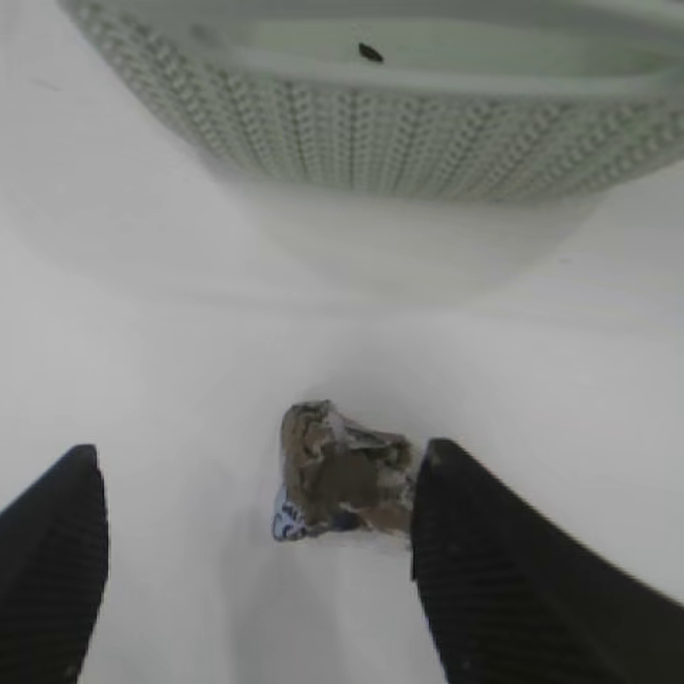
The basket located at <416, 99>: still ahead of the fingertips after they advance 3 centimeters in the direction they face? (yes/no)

no

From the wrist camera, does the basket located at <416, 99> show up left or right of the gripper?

right

